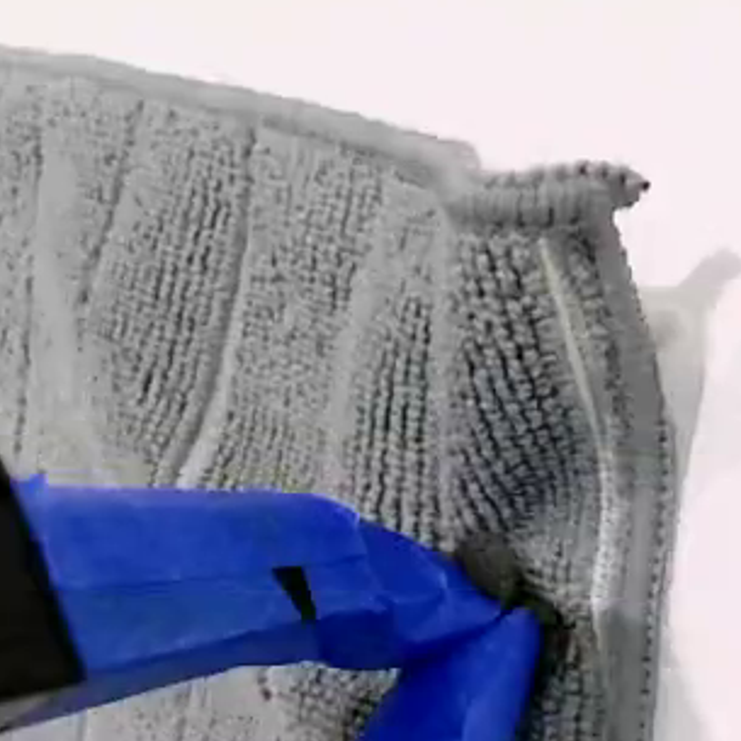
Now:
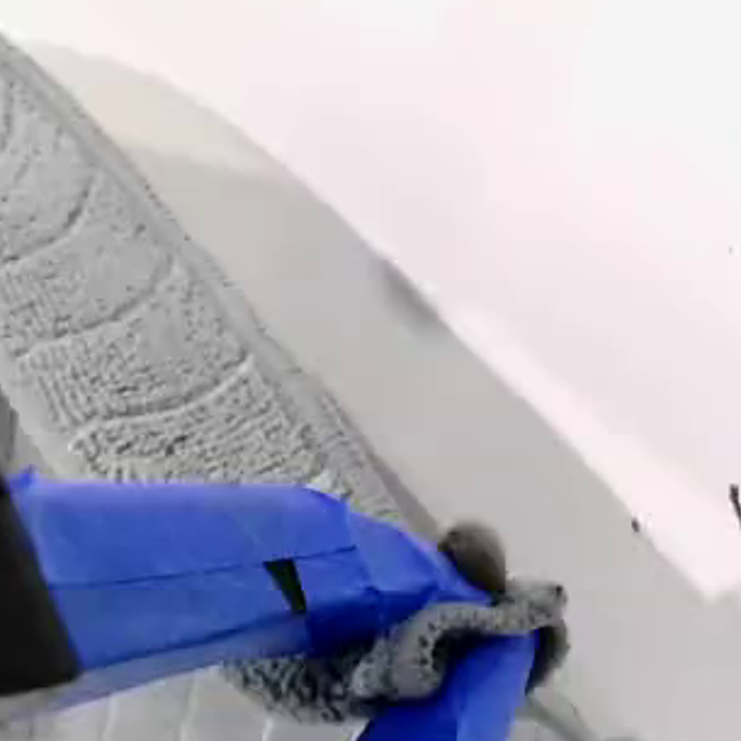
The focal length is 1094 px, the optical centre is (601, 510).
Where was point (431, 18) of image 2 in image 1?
out of view
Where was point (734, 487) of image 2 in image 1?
out of view
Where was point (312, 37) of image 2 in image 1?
out of view
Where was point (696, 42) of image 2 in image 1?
out of view
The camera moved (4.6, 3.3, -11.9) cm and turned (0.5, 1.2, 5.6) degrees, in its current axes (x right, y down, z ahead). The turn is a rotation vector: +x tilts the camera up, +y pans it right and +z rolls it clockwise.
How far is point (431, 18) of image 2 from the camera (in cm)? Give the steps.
Match in image 1: out of view, so can't triangulate
Depth by eye ≈ 20.8 cm
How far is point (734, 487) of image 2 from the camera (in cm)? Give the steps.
Match in image 1: out of view, so can't triangulate
Depth by eye ≈ 20.0 cm
